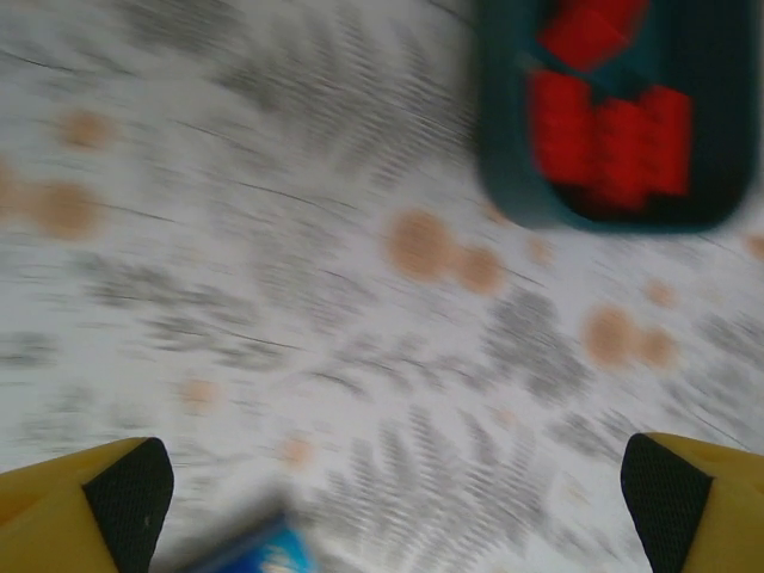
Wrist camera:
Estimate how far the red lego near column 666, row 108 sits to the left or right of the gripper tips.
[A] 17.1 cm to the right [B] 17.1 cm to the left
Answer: A
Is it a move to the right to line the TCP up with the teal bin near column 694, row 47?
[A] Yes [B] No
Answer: A
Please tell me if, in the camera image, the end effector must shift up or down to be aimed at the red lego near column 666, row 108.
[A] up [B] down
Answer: A
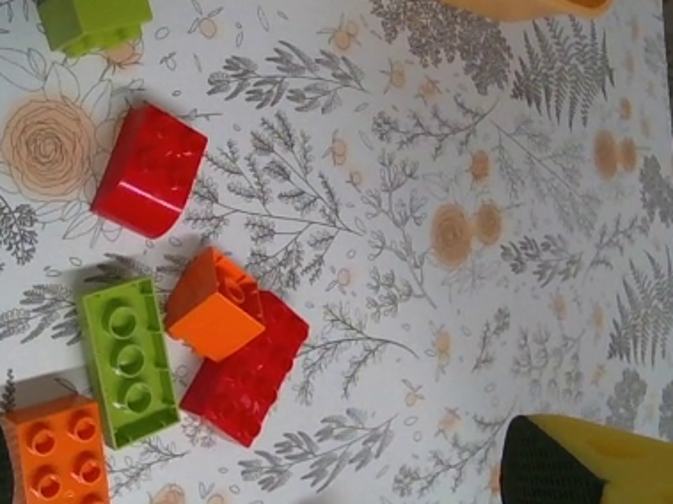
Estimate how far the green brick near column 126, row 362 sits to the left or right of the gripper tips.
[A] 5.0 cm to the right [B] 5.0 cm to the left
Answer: B
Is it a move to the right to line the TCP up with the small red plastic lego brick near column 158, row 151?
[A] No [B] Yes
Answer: A
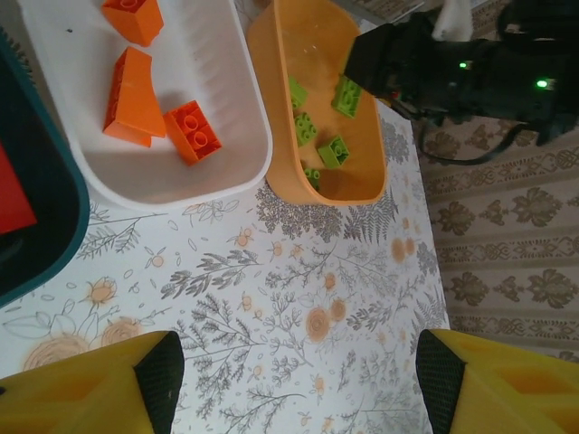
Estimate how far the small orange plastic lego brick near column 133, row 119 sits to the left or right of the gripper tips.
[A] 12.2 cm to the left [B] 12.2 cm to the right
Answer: A
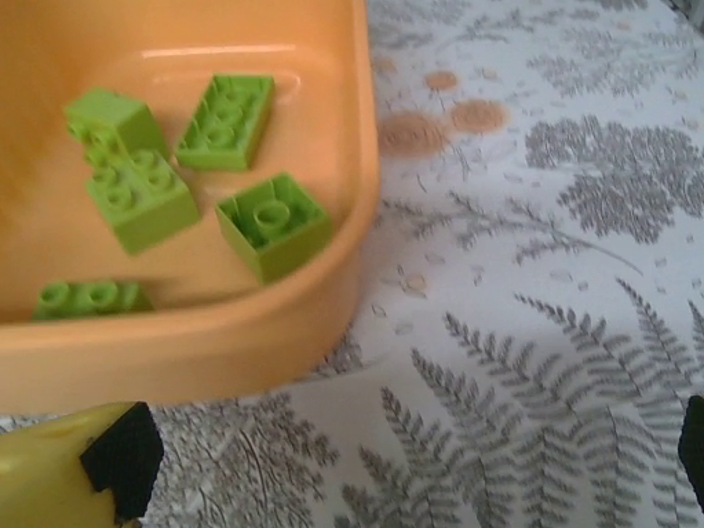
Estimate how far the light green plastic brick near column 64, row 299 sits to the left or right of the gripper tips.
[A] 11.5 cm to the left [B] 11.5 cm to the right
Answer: A
